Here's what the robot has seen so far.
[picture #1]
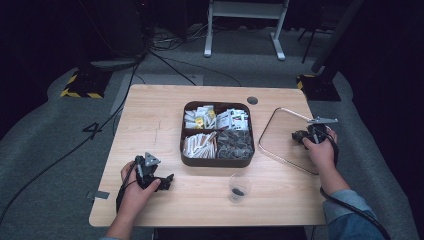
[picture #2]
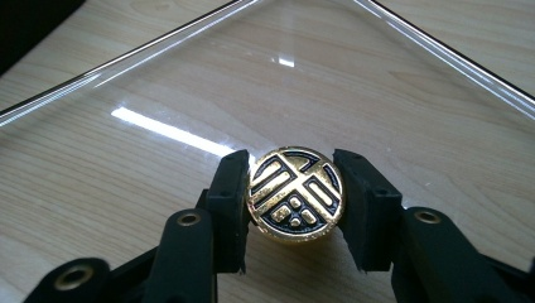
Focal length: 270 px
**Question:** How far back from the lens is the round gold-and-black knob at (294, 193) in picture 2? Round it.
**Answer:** roughly 8 cm

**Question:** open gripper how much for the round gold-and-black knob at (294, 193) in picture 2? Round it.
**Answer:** roughly 3 cm

